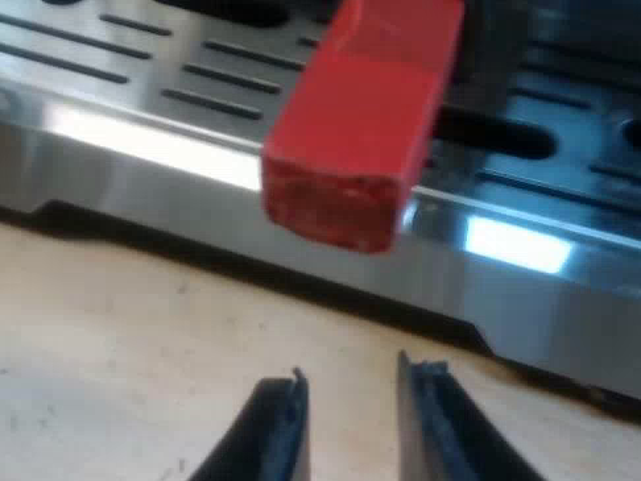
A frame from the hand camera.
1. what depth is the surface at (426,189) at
0.249 m
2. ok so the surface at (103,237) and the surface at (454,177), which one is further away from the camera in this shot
the surface at (103,237)
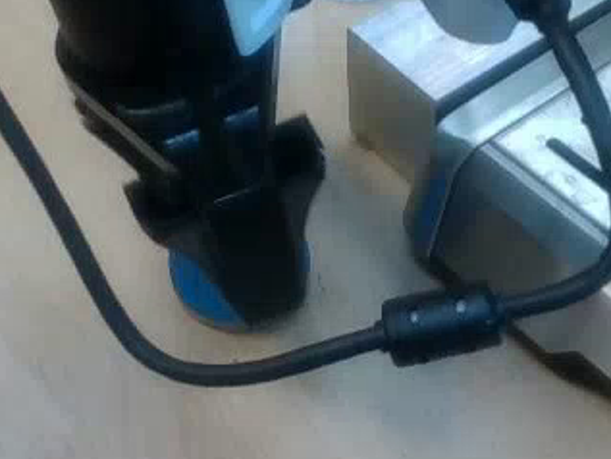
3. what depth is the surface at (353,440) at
0.383 m
